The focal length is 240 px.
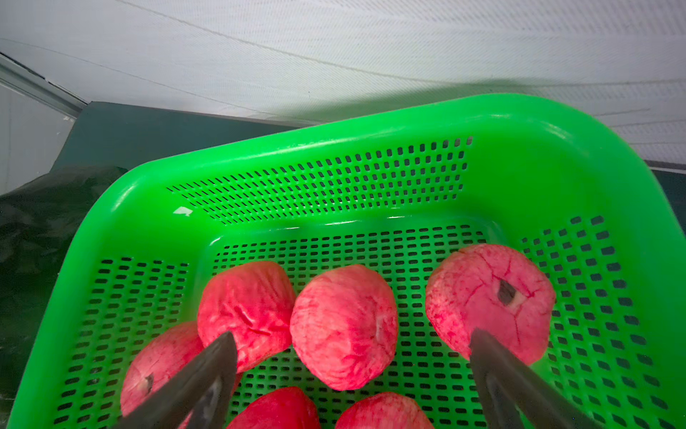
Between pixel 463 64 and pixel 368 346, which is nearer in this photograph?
pixel 368 346

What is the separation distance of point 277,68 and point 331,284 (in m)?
0.200

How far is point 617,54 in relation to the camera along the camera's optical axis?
15.1cm

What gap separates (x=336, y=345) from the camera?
0.453ft

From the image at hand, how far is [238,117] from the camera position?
0.325m

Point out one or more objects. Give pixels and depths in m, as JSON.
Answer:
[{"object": "green perforated plastic basket", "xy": [333, 148], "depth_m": 0.162}]

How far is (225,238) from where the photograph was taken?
256mm

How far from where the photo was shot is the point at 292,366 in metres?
0.199

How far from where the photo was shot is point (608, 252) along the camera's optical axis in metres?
0.125

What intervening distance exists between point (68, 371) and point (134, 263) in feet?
0.235

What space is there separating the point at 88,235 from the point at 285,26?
211 mm

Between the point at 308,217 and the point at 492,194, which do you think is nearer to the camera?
the point at 492,194

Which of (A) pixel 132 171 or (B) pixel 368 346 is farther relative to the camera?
(A) pixel 132 171

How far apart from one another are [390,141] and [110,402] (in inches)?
10.56

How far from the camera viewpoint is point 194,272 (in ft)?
0.799

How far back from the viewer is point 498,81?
185 mm

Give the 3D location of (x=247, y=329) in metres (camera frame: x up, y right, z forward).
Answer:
(-0.068, -0.059, 0.151)

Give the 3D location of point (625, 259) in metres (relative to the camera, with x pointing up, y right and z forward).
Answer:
(-0.021, 0.137, 0.116)
